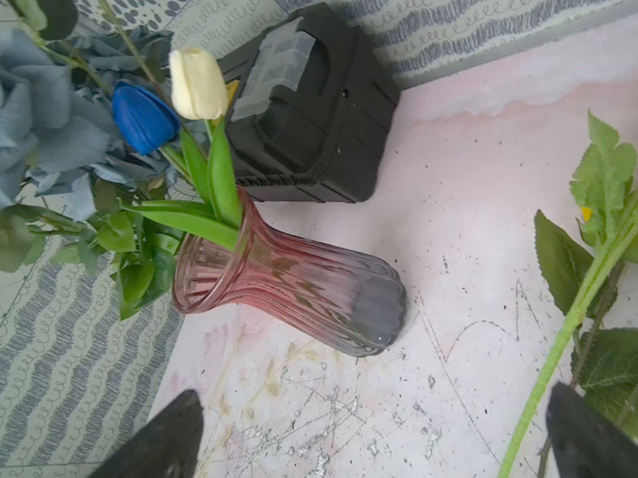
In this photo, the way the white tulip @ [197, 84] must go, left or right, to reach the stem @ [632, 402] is right.
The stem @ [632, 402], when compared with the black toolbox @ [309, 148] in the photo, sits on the right.
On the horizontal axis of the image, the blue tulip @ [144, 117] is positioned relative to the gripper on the left.
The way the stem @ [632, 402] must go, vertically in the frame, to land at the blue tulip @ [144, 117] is up.
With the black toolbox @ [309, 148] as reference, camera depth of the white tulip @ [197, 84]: closer.
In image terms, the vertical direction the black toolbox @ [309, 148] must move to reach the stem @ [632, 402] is down.
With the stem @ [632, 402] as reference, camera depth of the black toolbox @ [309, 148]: farther.
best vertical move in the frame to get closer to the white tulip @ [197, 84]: up
